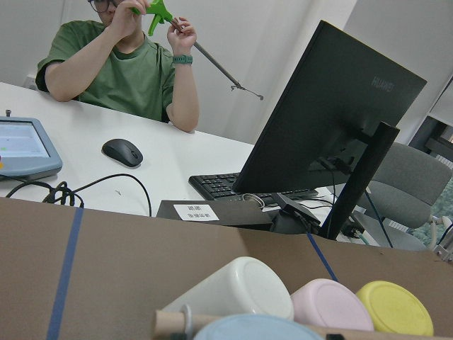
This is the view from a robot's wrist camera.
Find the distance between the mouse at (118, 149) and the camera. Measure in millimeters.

roughly 811 millimeters

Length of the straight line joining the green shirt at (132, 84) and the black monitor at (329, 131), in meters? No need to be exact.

roughly 0.76 meters

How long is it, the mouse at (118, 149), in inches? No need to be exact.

roughly 4 inches

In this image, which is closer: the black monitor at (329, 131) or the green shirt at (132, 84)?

the black monitor

